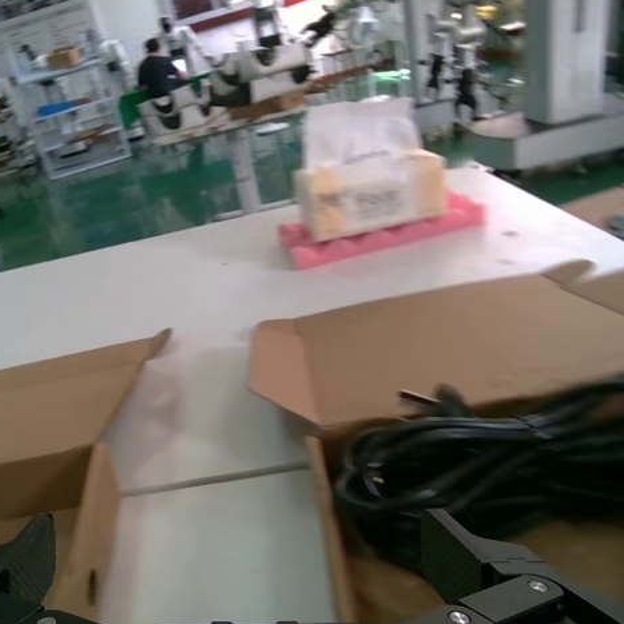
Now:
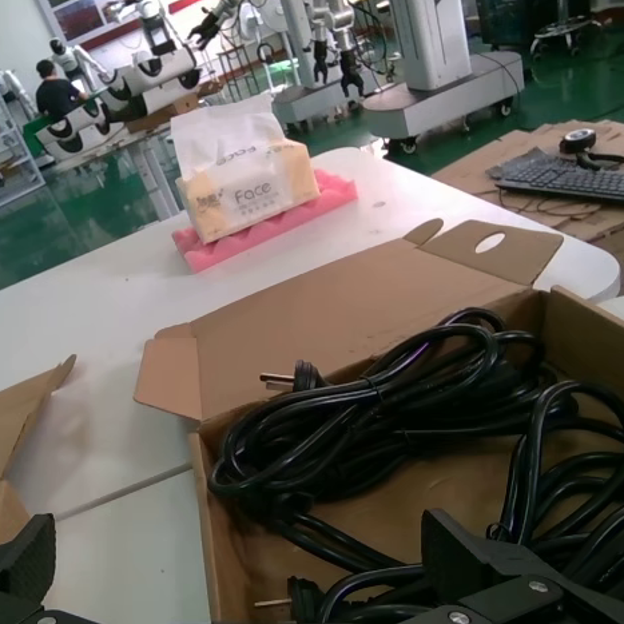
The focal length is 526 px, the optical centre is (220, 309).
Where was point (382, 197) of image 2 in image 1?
[514, 226]
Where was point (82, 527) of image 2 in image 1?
[168, 506]
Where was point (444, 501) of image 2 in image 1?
[596, 572]
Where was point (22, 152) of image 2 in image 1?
[113, 122]
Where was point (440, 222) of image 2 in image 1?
[588, 264]
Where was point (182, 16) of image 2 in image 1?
[294, 11]
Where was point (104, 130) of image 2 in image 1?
[206, 112]
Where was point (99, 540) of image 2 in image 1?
[187, 524]
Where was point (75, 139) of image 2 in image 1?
[175, 117]
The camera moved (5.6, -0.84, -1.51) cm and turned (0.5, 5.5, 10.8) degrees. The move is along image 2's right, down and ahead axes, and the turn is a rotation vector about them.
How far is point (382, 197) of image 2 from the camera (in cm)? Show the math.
Same point in image 1: (514, 226)
Lens distortion: small
With the camera's turn undone = (514, 226) rotated by (-0.5, -5.5, -10.8) degrees = (432, 188)
Parallax in x = 432 − 382 = 50 px
Pixels from centre = 432 − 220 = 212 px
Depth = (focal length × move right − pixels from centre × move ahead) / parallax = (526 × 5.6 − 212 × (-1.51)) / 50 = (2945.6 − (-320.12)) / 50 = 3265.72 / 50 = 65.3 cm
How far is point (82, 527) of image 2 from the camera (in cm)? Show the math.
Same point in image 1: (168, 506)
Lens distortion: small
With the camera's turn undone = (168, 506) rotated by (-0.5, -5.5, -10.8) degrees = (156, 525)
Parallax in x = 156 − 82 = 74 px
Pixels from centre = 156 − 220 = -64 px
Depth = (focal length × move right − pixels from centre × move ahead) / parallax = (526 × 5.6 − (-64) × (-1.51)) / 74 = (2945.6 − 96.64) / 74 = 2848.96 / 74 = 38.5 cm
